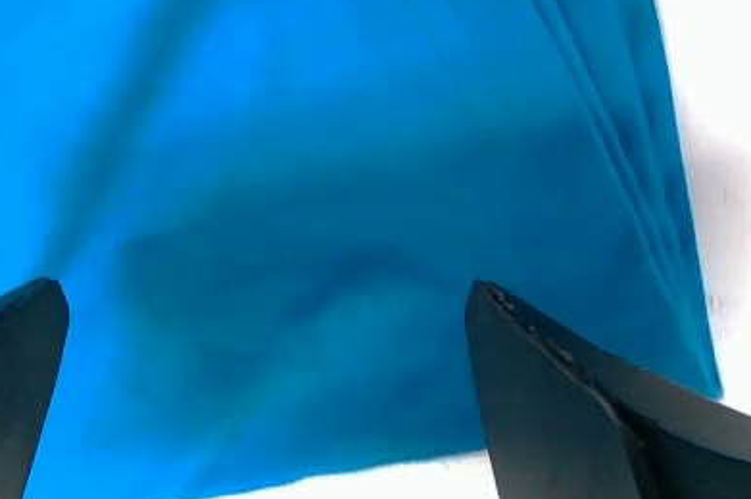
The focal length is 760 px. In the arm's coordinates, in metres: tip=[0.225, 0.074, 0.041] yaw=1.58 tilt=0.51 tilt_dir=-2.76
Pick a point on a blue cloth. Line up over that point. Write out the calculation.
Blue cloth: at (260, 41)
Where the gripper would land: (292, 241)
Offset right in the image ≈ -0.007 m
Offset up in the image ≈ 0.045 m
Image right, in the arm's axes = (cos(yaw), sin(yaw)) = (cos(1.58), sin(1.58)) = (-0.009, 1.000)
Image up, in the arm's axes = (-sin(yaw), cos(yaw)) = (-1.000, -0.009)
Move = offset right × image right + offset up × image up = -0.007 × (-0.009, 1.000) + 0.045 × (-1.000, -0.009) = (-0.045, -0.007) m
Target = tip + move = (0.225, 0.074) + (-0.045, -0.007) = (0.180, 0.067) m
Distance to move = √((-0.045)² + (-0.007)²) = 0.046 m
Already lined up (within 0.02 m)? 0.046 ≥ 0.02, so no
